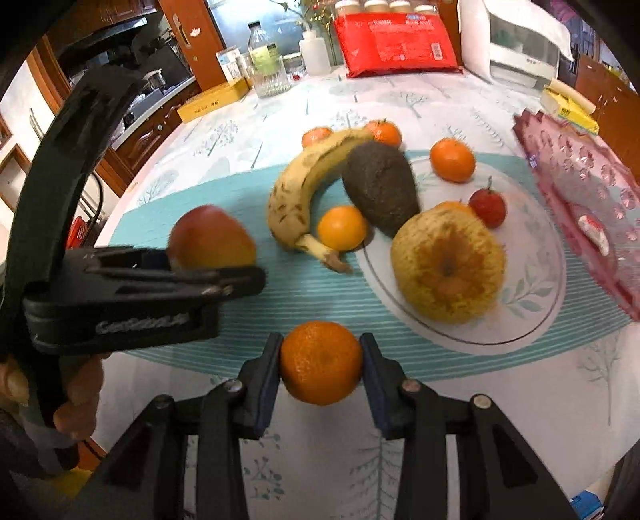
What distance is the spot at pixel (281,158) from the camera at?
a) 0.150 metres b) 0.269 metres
b)
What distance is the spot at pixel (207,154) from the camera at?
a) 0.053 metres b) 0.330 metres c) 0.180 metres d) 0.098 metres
b)
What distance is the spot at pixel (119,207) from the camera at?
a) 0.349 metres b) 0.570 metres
a)
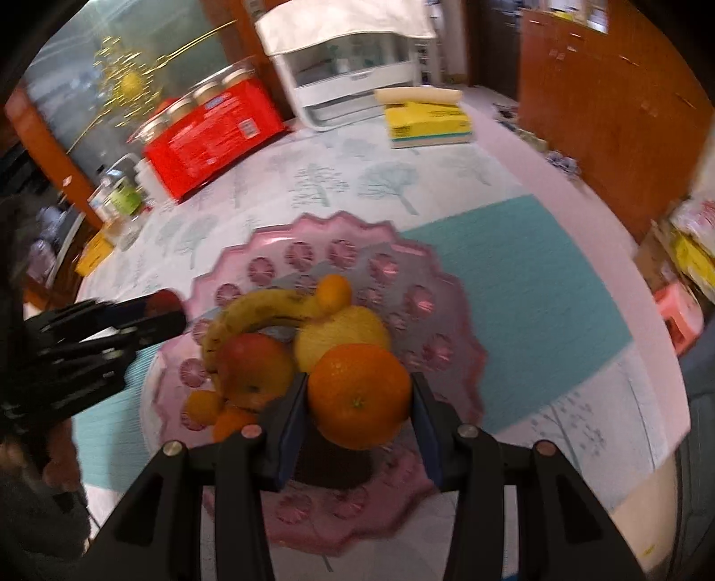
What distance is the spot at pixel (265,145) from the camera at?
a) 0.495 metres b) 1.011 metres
a)
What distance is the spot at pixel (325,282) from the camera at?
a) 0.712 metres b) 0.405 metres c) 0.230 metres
c)
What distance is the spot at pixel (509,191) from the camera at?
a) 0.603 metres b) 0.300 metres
b)
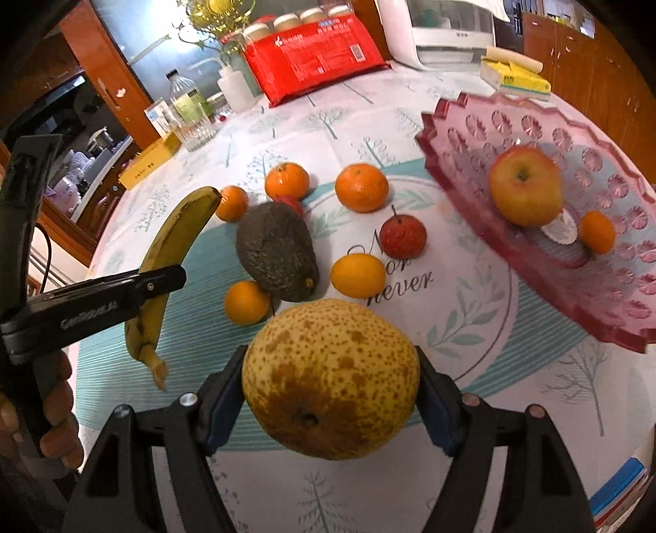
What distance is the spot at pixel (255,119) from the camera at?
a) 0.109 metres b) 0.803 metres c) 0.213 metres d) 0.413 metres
d)
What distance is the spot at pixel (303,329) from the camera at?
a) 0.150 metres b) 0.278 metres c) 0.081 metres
c)
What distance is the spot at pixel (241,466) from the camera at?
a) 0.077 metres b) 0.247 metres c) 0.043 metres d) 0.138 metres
d)
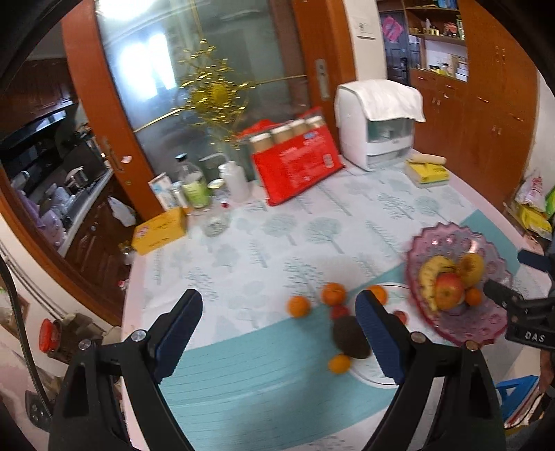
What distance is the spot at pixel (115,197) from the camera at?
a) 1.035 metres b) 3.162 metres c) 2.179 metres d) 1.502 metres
d)
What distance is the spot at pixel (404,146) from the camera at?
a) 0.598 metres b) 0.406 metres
a)
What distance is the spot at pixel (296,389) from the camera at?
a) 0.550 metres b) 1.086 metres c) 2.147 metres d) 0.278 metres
d)
